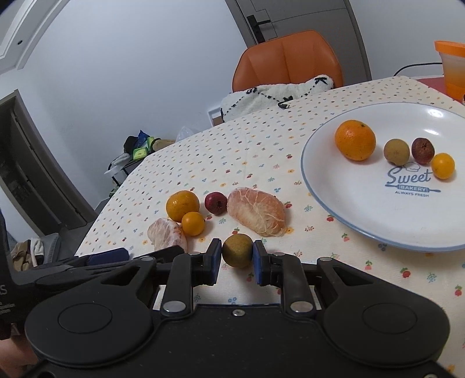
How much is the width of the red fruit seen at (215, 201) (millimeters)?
24 millimeters
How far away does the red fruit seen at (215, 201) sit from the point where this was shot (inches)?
8.9 inches
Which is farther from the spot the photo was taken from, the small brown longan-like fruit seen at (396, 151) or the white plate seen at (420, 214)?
The small brown longan-like fruit
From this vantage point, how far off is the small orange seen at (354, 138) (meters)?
0.181 meters
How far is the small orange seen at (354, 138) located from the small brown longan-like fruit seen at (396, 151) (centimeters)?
4.4 centimeters
